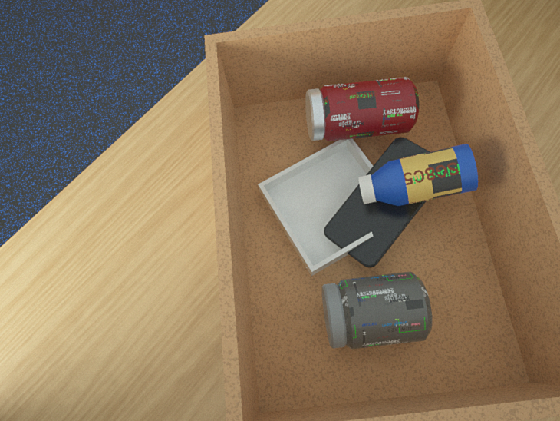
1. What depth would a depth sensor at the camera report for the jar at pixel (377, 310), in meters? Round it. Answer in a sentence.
The camera depth at the jar at pixel (377, 310) is 0.37m.
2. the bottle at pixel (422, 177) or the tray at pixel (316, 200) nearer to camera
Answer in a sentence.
From the camera's viewpoint, the closer of the bottle at pixel (422, 177) and the tray at pixel (316, 200) is the bottle.
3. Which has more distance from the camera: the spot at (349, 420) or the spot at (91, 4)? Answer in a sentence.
For the spot at (91, 4) versus the spot at (349, 420), the deeper object is the spot at (91, 4).
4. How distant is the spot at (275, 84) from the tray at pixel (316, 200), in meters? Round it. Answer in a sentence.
Taking depth into account, the tray at pixel (316, 200) and the spot at (275, 84) are 0.16m apart.
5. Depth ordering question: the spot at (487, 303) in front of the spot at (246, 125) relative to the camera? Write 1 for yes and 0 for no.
1
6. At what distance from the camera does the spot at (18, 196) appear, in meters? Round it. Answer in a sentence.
The estimated depth of the spot at (18, 196) from the camera is 1.44m.
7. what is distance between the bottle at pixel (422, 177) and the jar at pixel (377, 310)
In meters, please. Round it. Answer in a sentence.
Measured in 3D, the distance from the bottle at pixel (422, 177) to the jar at pixel (377, 310) is 0.14m.
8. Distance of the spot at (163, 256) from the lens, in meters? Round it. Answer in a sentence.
Relative to the camera, the spot at (163, 256) sits at a depth of 0.47m.
